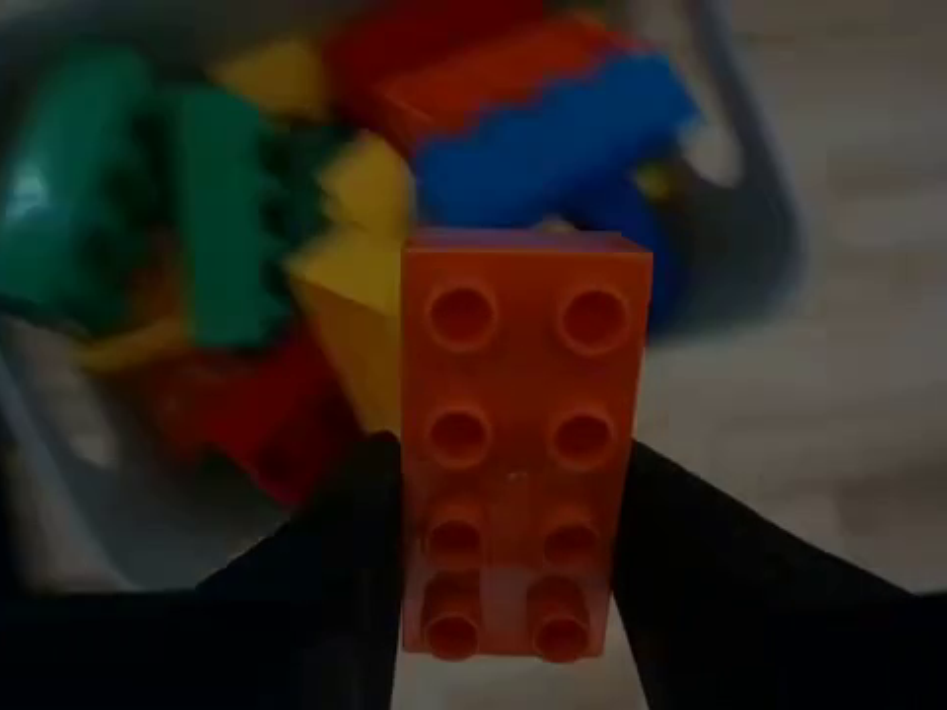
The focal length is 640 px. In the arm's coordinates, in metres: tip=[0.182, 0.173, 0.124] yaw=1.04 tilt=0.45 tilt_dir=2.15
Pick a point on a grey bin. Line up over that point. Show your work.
Grey bin: pixel (168, 523)
Spot straight below the gripper: (511, 472)
Gap right in the image ≈ -0.070 m
Gap up in the image ≈ -0.019 m
Image right, in the arm's axes = (cos(yaw), sin(yaw)) = (cos(1.04), sin(1.04)) = (0.506, 0.862)
Image up, in the arm's axes = (-sin(yaw), cos(yaw)) = (-0.862, 0.506)
Move = gap right × image right + gap up × image up = -0.070 × (0.506, 0.862) + (-0.019) × (-0.862, 0.506) = (-0.019, -0.070) m
Target = tip + move = (0.182, 0.173) + (-0.019, -0.070) = (0.163, 0.103) m
Distance to move = √((-0.019)² + (-0.070)²) = 0.073 m
Lined up already (within 0.02 m)? 0.073 ≥ 0.02, so no
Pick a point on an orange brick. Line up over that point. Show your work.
Orange brick: pixel (523, 302)
Spot straight below the gripper: (511, 472)
Gap right in the image ≈ -0.007 m
Gap up in the image ≈ 0.025 m
Image right, in the arm's axes = (cos(yaw), sin(yaw)) = (cos(1.04), sin(1.04)) = (0.506, 0.862)
Image up, in the arm's axes = (-sin(yaw), cos(yaw)) = (-0.862, 0.506)
Move = gap right × image right + gap up × image up = -0.007 × (0.506, 0.862) + 0.025 × (-0.862, 0.506) = (-0.025, 0.007) m
Target = tip + move = (0.182, 0.173) + (-0.025, 0.007) = (0.157, 0.180) m
Distance to move = √((-0.025)² + 0.007²) = 0.026 m
Lined up already (within 0.02 m)? 0.026 ≥ 0.02, so no
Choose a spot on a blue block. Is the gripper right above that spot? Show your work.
Blue block: pixel (547, 146)
Spot straight below the gripper: (511, 472)
Gap right in the image ≈ 0.014 m
Gap up in the image ≈ 0.065 m
Image right, in the arm's axes = (cos(yaw), sin(yaw)) = (cos(1.04), sin(1.04)) = (0.506, 0.862)
Image up, in the arm's axes = (-sin(yaw), cos(yaw)) = (-0.862, 0.506)
Move = gap right × image right + gap up × image up = 0.014 × (0.506, 0.862) + 0.065 × (-0.862, 0.506) = (-0.049, 0.045) m
Target = tip + move = (0.182, 0.173) + (-0.049, 0.045) = (0.133, 0.218) m
Distance to move = √((-0.049)² + 0.045²) = 0.067 m
Lined up (within 0.02 m)? 0.067 ≥ 0.02, so no
